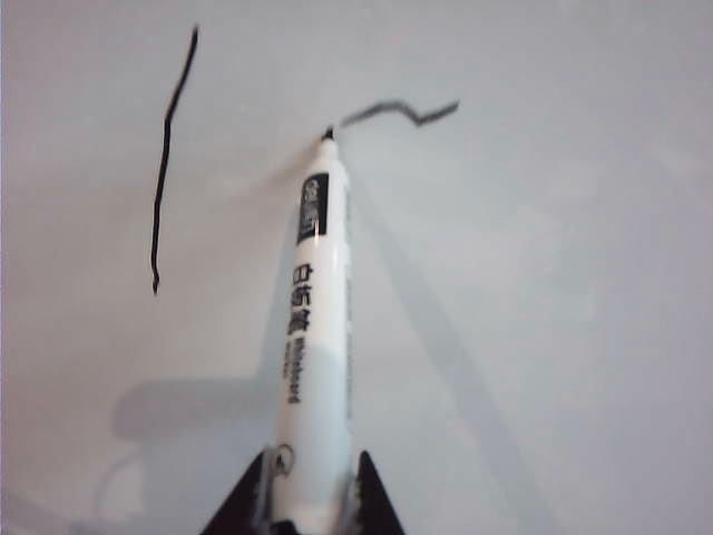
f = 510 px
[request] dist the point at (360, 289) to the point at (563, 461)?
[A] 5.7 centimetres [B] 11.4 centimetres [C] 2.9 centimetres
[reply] B
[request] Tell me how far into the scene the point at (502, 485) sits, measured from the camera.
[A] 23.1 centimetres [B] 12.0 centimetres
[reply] A
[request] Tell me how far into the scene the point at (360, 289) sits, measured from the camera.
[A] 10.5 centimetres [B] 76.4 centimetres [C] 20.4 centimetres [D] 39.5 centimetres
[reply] C
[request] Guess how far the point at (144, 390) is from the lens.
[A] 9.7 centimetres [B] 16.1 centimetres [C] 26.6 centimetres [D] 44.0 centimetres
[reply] C
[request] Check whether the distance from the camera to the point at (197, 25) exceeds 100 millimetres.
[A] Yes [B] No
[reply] A
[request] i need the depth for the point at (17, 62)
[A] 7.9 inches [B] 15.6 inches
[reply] A
